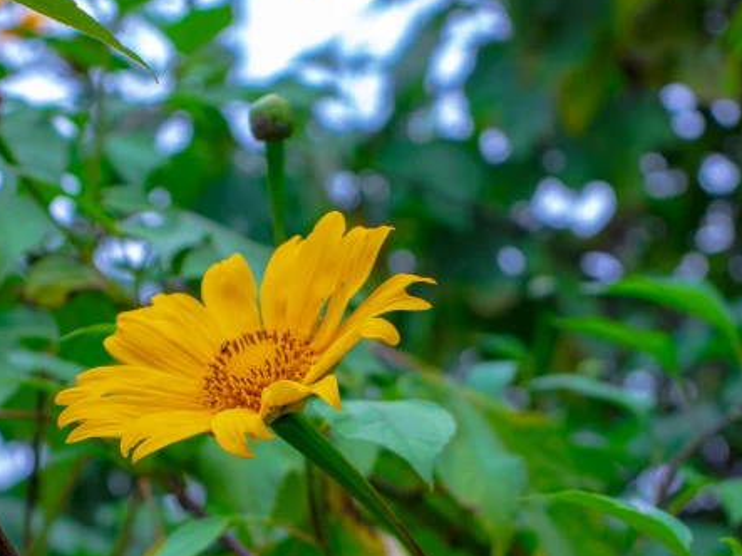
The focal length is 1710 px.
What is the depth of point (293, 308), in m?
0.433
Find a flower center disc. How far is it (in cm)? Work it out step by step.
Position in the image: (255, 367)
Edge pixels: (203, 394), (307, 342)
Apparent size = sqrt((307 - 203)^2 + (394 - 342)^2) = 116 px
Real size: about 3.0 cm
Distance from the camera = focal length * real size / apparent size = 1710 * 3.0 / 116 = 44.2 cm
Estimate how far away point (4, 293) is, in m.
0.656
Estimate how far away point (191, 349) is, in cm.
44.9
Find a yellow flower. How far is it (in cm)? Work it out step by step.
Position in the image: (238, 347)
Edge pixels: (67, 437), (422, 277)
Apparent size = sqrt((422 - 67)^2 + (437 - 277)^2) = 389 px
Real size: about 9.9 cm
Distance from the camera = focal length * real size / apparent size = 1710 * 9.9 / 389 = 43.5 cm
